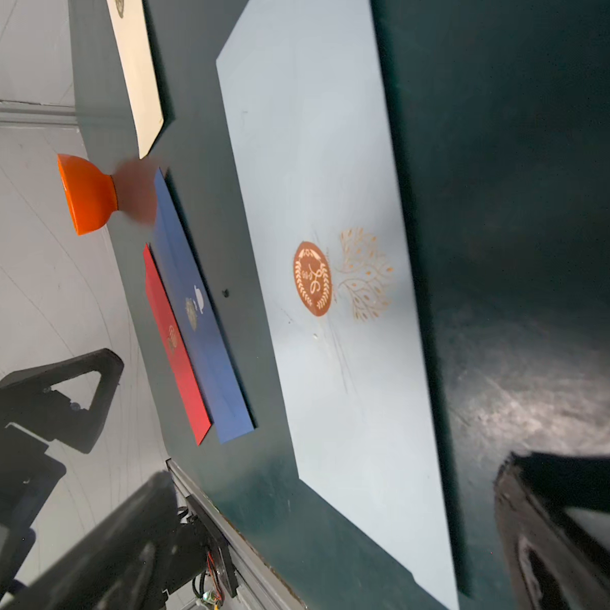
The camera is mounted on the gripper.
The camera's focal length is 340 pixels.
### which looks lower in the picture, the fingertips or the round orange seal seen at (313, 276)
the fingertips

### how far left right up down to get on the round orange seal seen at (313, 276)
left 8 millimetres, up 28 millimetres

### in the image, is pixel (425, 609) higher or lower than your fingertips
lower

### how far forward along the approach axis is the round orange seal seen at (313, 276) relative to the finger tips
76 millimetres

